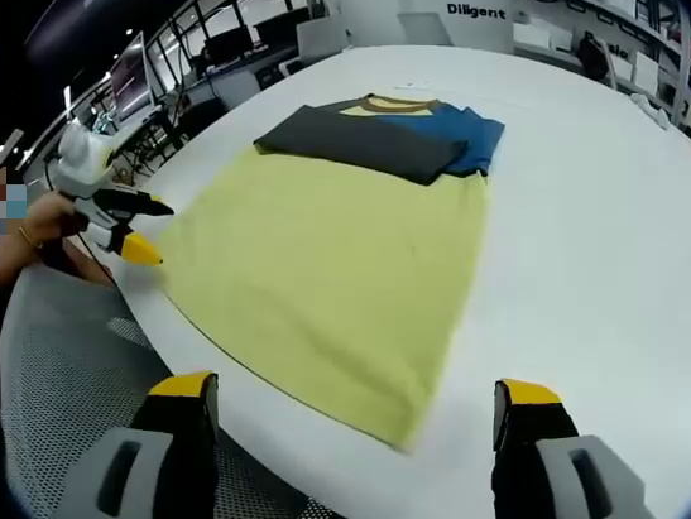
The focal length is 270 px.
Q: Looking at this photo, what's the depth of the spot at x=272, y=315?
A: around 0.197 meters
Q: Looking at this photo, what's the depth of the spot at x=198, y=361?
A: around 0.185 meters
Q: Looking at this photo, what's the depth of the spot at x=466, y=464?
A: around 0.106 meters
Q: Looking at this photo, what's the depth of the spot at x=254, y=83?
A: around 1.716 meters
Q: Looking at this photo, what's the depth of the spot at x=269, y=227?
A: around 0.258 meters
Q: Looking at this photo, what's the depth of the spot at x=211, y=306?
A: around 0.216 meters
